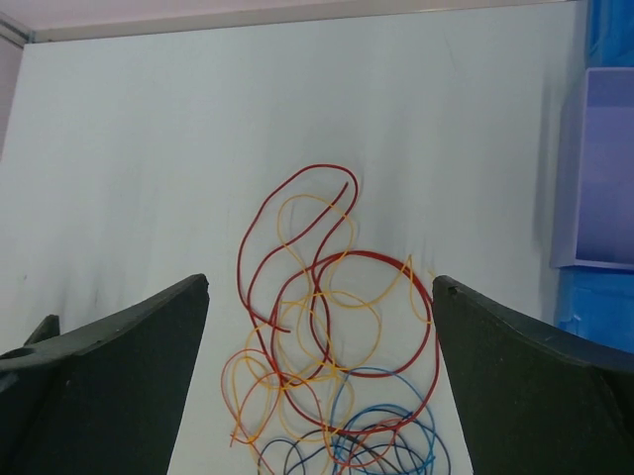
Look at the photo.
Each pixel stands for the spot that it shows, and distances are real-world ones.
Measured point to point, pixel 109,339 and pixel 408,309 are 35.5 centimetres apart.
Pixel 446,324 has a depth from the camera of 13.3 centimetres.
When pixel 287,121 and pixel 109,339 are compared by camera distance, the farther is pixel 287,121.
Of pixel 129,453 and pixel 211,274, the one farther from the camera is pixel 211,274.
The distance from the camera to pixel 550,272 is 37.5 centimetres.
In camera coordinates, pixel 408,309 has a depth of 40.8 centimetres.
